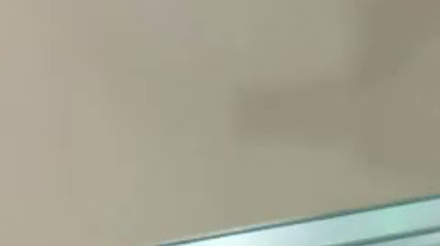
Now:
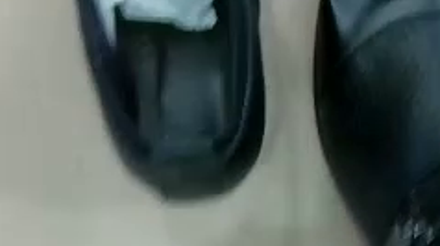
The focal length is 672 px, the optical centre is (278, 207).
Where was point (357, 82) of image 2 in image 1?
out of view
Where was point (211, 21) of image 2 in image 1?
out of view
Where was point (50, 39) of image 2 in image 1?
out of view
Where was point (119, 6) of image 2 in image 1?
out of view
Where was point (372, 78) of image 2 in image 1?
out of view
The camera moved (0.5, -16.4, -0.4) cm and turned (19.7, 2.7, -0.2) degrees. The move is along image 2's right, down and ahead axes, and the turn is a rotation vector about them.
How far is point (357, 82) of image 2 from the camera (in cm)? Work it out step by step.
In image 1: out of view, so can't triangulate
Depth by eye ~ 31.4 cm
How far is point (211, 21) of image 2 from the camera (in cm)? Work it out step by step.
In image 1: out of view, so can't triangulate
Depth by eye ~ 29.9 cm
